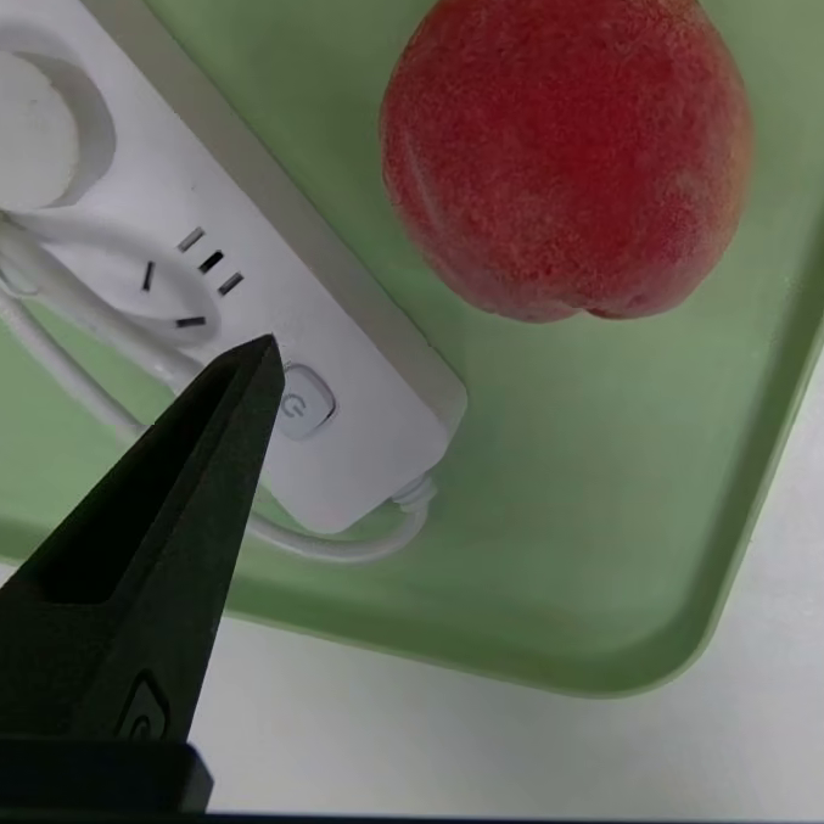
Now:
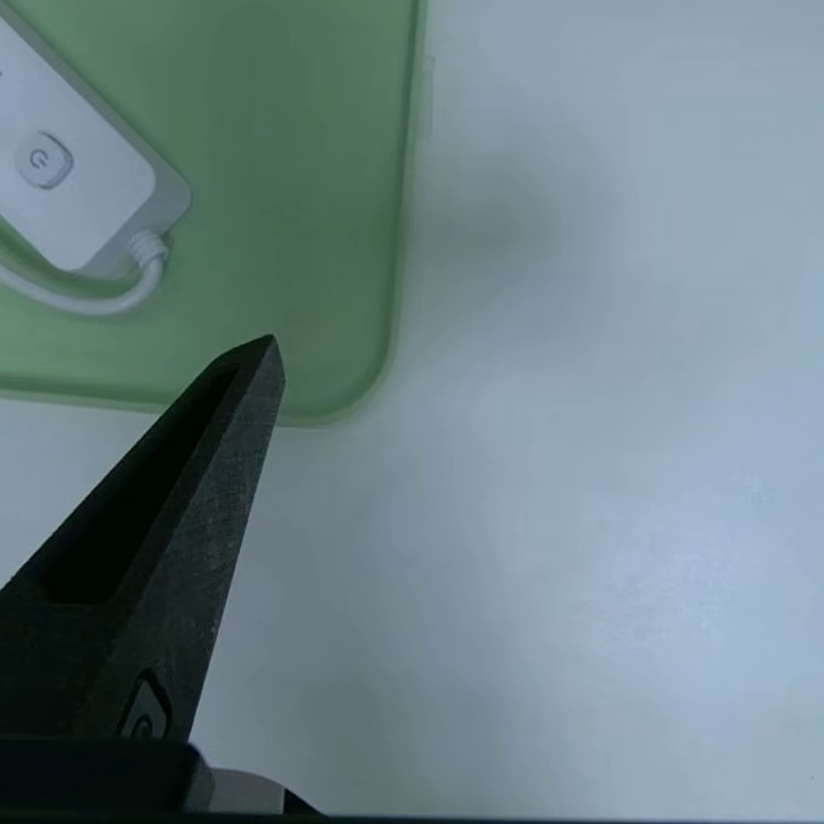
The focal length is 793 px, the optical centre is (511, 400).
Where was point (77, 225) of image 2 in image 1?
[336, 487]
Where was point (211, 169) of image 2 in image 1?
[498, 371]
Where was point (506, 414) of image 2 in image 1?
[816, 695]
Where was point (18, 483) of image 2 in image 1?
[226, 673]
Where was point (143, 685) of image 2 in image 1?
on the gripper
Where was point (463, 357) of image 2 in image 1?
[780, 630]
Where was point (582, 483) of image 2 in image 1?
out of view
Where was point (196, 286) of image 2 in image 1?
[459, 509]
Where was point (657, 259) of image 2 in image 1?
out of view
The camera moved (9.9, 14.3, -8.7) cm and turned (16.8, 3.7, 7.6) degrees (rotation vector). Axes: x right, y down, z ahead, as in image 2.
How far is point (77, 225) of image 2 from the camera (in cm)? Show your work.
Match in image 1: (336, 487)
Lens distortion: small
With the camera's turn undone = (336, 487) rotated by (-16.8, -3.7, -7.6) degrees = (295, 770)
Disparity in y = 770 - 225 = 545 px
Pixels from centre = 770 - 400 = 370 px
Depth = (focal length · move down - pixels from centre · move ahead) / disparity = (793 · 14.3 - 370 · (-8.7)) / 545 = (11339.9 - (-3219)) / 545 = 14558.9 / 545 = 26.7 cm
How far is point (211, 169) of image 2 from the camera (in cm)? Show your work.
Match in image 1: (498, 371)
Lens distortion: small
With the camera's turn undone = (498, 371) rotated by (-16.8, -3.7, -7.6) degrees = (457, 613)
Disparity in y = 613 - 169 = 444 px
Pixels from centre = 613 - 400 = 213 px
Depth = (focal length · move down - pixels from centre · move ahead) / disparity = (793 · 14.3 - 213 · (-8.7)) / 444 = (11339.9 - (-1853.1)) / 444 = 13193 / 444 = 29.7 cm
